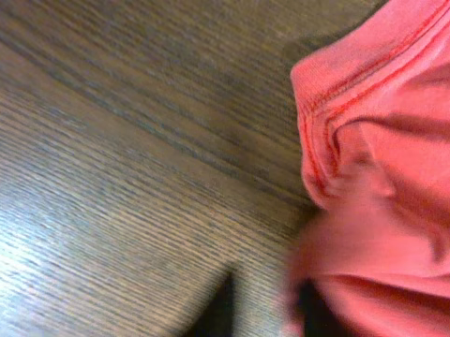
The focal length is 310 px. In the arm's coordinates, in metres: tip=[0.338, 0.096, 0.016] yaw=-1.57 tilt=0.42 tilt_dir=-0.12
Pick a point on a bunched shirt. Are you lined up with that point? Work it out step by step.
Bunched shirt: at (438, 188)
Where the gripper would land: (264, 250)
Error right in the picture ≈ 0.068 m
Error up in the picture ≈ 0.026 m
Picture right, in the arm's axes = (cos(yaw), sin(yaw)) = (cos(-1.57), sin(-1.57)) = (0.001, -1.000)
Picture up, in the arm's axes = (-sin(yaw), cos(yaw)) = (1.000, 0.001)
Move = error right × picture right + error up × picture up = 0.068 × (0.001, -1.000) + 0.026 × (1.000, 0.001) = (0.026, -0.068) m
New position = tip + move = (0.338, 0.096) + (0.026, -0.068) = (0.364, 0.028) m
Length of the move = √(0.026² + (-0.068)²) = 0.073 m
Lined up (within 0.02 m)? 0.073 ≥ 0.02, so no
